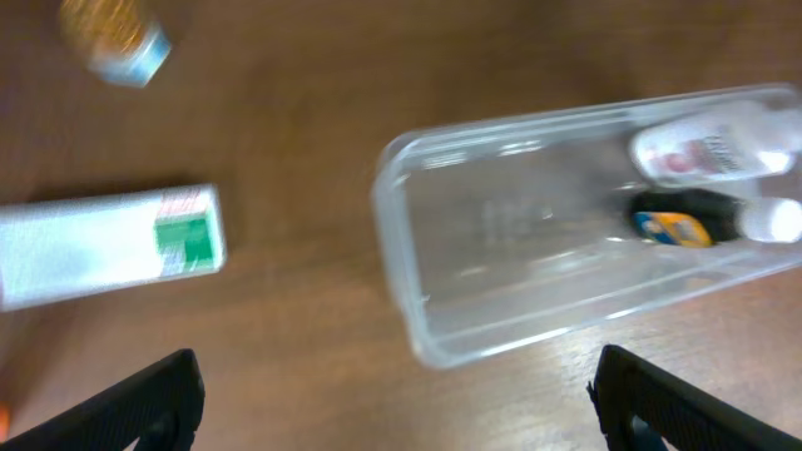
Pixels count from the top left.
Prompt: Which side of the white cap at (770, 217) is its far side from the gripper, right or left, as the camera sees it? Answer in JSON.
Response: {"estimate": "right"}

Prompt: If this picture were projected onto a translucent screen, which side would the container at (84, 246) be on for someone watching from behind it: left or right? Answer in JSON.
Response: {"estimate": "right"}

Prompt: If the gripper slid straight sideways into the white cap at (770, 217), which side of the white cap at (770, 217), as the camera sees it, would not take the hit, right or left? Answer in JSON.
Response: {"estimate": "right"}

